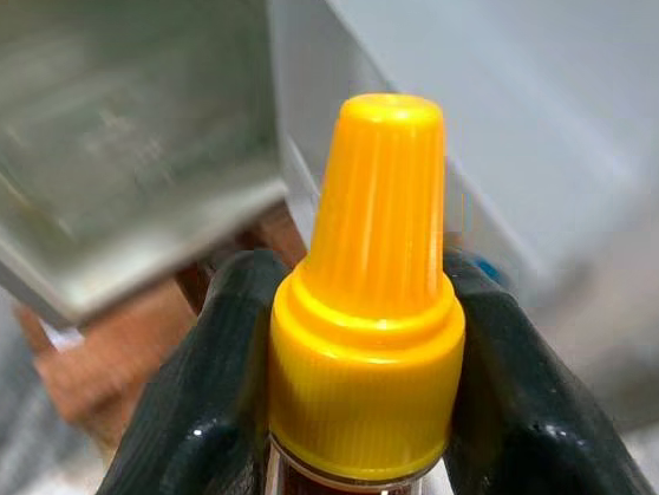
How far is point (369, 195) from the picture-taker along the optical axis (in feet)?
0.201

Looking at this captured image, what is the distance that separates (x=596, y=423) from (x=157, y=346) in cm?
64.0

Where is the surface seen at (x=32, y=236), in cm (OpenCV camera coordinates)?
(-37.9, -1.4, 59.8)

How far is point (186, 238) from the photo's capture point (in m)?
0.659

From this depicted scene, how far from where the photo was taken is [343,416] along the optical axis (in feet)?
0.214

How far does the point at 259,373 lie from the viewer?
0.066 metres

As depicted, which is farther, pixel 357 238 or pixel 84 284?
pixel 84 284

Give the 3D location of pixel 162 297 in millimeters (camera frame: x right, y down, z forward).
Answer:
(-233, 69, 662)

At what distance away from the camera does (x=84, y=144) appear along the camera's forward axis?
0.561 m

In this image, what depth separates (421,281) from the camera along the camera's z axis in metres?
0.064

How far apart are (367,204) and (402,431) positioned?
0.104 ft

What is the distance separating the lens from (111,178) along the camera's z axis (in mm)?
623

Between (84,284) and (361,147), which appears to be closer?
(361,147)

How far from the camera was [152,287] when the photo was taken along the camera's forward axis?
2.195 ft

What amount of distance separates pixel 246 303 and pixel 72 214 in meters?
0.640

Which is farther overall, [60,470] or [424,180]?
[60,470]

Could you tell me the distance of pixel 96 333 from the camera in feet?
2.094

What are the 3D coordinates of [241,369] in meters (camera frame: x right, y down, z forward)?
(-0.011, 0.016, 0.062)

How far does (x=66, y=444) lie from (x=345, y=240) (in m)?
0.867
